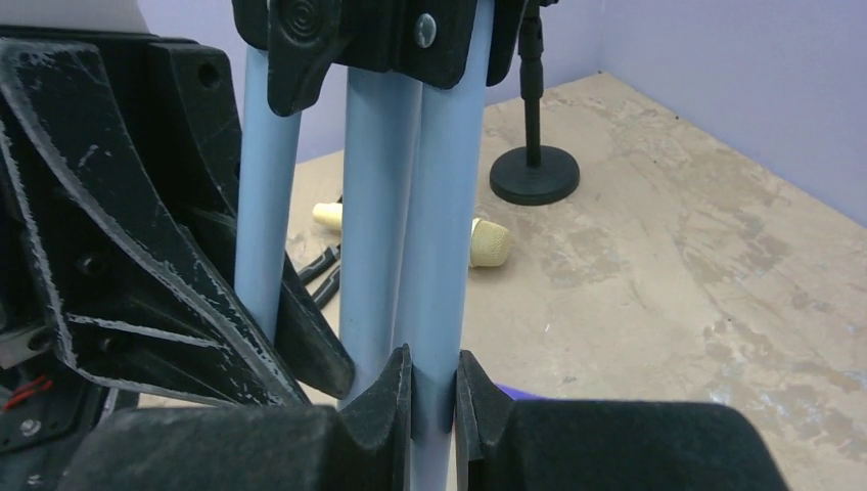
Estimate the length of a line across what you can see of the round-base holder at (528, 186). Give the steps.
Real size ≈ 10.5 cm
Edge pixels: (490, 175), (579, 175)
Size in pixels = 579 − 490 = 89 px
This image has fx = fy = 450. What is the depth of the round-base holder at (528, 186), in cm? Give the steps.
Depth = focal length × real size / size in pixels = 450 × 10.5 / 89 = 53.1 cm
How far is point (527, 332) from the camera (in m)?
0.396
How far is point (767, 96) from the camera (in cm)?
47.7
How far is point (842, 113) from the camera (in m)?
0.411
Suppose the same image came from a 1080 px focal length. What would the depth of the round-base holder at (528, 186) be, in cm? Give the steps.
Depth = focal length × real size / size in pixels = 1080 × 10.5 / 89 = 127.4 cm
